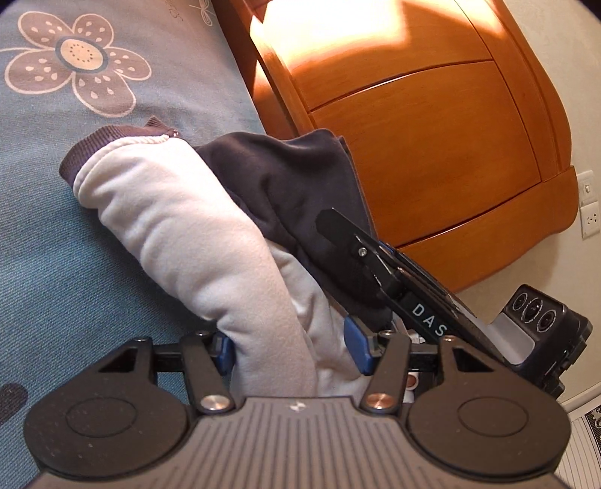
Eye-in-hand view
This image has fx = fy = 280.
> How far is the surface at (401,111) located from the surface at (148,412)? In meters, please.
0.462 m.
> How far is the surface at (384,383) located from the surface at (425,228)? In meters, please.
0.398 m.
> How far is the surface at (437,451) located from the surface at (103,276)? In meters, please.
0.172 m.
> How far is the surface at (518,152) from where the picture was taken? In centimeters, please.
36.9 cm.
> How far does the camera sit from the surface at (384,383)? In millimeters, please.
69 mm.
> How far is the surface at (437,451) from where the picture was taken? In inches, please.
1.7 in.
